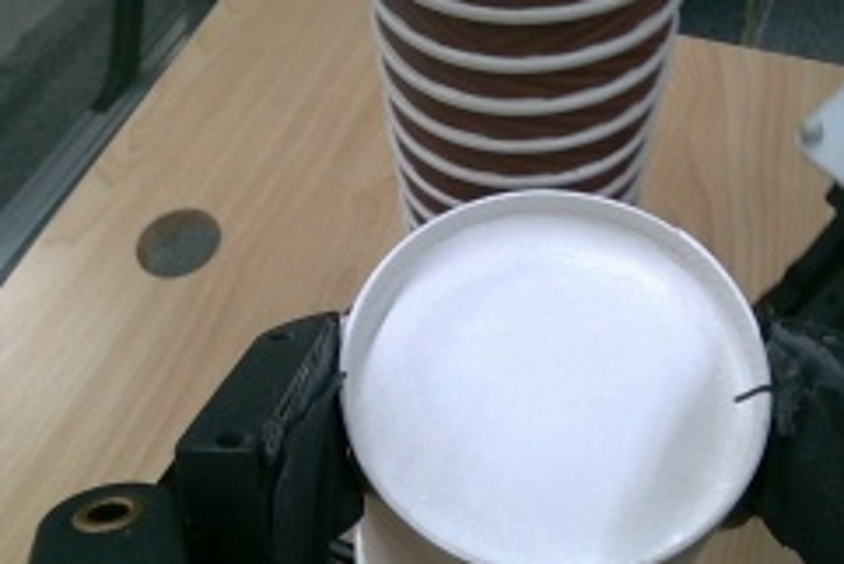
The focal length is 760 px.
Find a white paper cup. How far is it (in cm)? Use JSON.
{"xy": [551, 341], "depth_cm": 9.5}
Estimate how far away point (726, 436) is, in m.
0.090
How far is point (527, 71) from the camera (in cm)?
19.6
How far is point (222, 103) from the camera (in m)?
0.494
